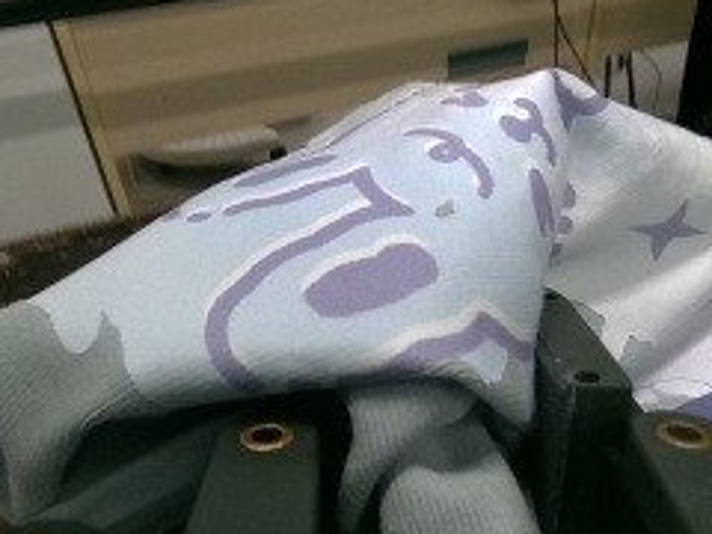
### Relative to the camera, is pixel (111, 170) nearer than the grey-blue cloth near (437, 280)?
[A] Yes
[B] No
[B] No

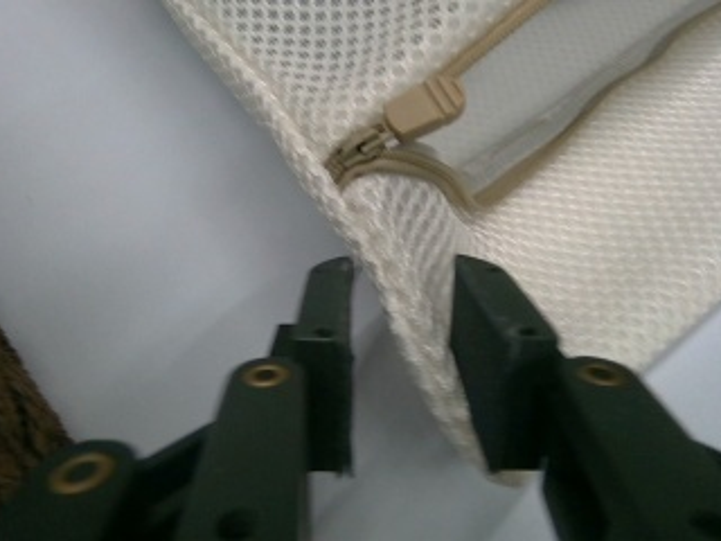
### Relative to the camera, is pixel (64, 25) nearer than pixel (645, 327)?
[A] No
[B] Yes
[A] No

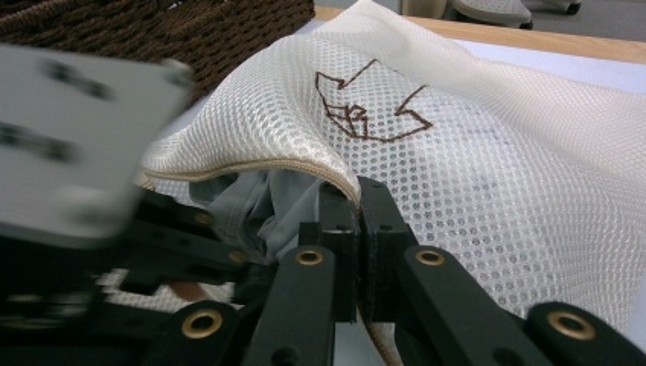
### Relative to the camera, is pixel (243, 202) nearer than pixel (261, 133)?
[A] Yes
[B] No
[B] No

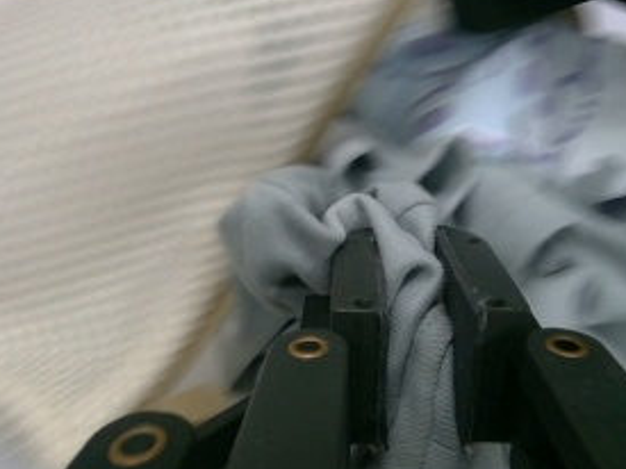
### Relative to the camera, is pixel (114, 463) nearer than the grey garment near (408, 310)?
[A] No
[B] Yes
[B] Yes

